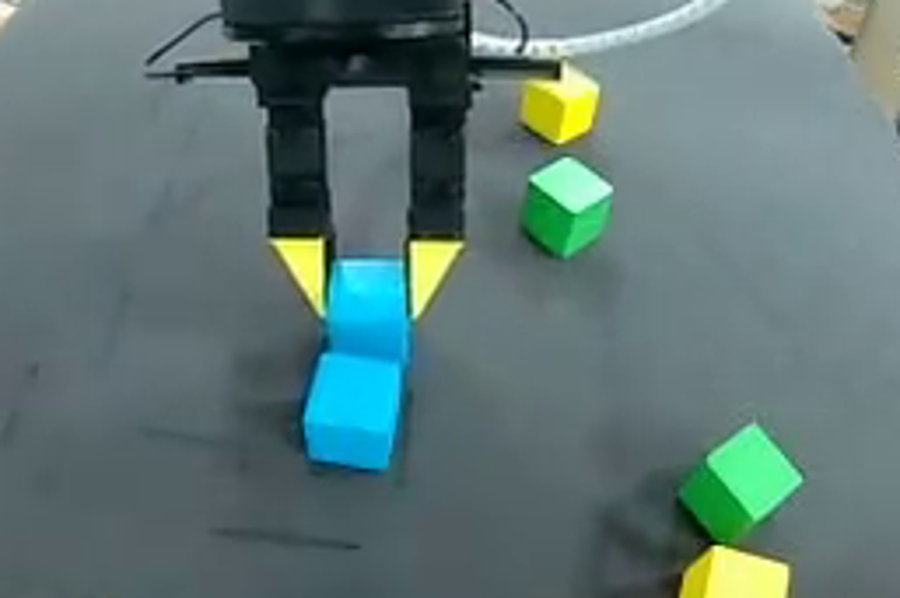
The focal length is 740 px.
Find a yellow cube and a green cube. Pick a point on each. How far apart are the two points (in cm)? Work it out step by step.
Yellow cube: at (558, 106), depth ~ 37.3 cm
Green cube: at (565, 201), depth ~ 32.2 cm
Offset across the image ~ 6.5 cm
Depth offset = 37.3 - 32.2 = 5.1 cm
Straight-line distance = sqrt(offset across the image**2 + depth offset**2) = sqrt(6.5**2 + 5.1**2) = 8.3 cm
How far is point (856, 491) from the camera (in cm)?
27.0
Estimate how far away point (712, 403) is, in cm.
29.6
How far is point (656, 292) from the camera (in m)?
0.332
